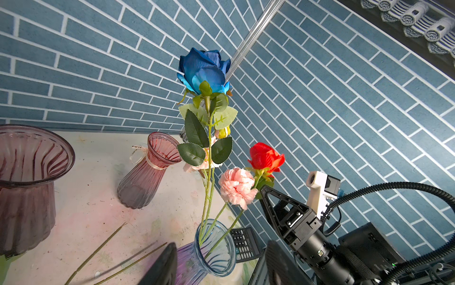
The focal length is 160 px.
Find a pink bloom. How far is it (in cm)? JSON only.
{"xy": [236, 181], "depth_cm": 29.5}
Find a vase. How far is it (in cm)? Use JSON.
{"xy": [37, 154], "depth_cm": 24.7}
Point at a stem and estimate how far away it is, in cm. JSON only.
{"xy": [119, 229], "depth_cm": 42.4}
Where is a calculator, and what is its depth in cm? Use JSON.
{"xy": [245, 242], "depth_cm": 68.0}
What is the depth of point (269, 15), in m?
0.679
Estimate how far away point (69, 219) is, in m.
0.370
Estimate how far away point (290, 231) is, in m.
0.240
